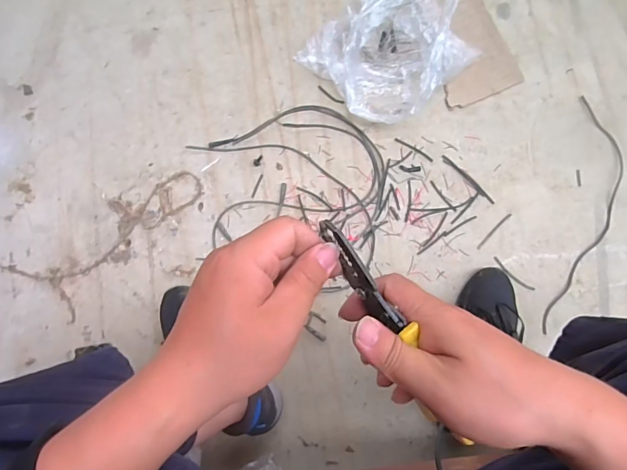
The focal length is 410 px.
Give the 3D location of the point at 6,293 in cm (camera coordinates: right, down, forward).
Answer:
(-54.3, 10.5, 74.6)

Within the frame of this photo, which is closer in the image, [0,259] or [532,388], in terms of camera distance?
[532,388]

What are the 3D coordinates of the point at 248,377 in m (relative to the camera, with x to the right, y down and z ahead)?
(-0.032, 0.072, 0.207)

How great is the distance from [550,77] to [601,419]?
79.7cm

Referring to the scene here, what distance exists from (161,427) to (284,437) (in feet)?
1.878

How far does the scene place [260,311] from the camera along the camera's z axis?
0.208 metres

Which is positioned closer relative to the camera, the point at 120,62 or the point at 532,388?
the point at 532,388

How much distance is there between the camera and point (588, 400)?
20.1 centimetres

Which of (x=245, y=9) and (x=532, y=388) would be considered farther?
(x=245, y=9)

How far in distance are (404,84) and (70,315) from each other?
738 mm

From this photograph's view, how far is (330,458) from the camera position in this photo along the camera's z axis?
2.311ft

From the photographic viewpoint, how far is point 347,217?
75.7 cm

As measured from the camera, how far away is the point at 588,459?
0.196 m

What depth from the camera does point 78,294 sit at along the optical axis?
0.741 m

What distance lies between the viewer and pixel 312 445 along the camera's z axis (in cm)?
70.7

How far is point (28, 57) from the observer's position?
0.807m

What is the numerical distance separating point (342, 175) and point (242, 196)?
7.48 inches

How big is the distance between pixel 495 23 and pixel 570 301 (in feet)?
1.836

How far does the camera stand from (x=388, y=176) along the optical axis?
0.767m

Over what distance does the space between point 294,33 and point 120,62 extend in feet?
1.100

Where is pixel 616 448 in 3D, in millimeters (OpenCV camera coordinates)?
(145, 102, 189)
